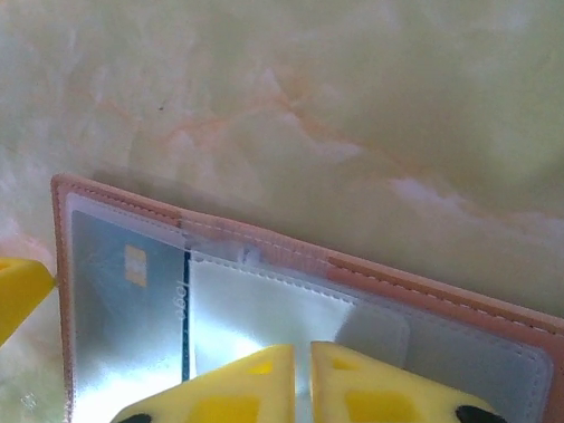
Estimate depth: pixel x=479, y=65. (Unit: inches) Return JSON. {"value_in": 3.0}
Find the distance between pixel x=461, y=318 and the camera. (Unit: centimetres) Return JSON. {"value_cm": 8.1}
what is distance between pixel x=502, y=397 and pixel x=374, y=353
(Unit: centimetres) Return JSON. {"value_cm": 2.5}
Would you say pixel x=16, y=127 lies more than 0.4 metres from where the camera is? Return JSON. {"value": false}
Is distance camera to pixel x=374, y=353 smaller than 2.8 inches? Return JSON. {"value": false}
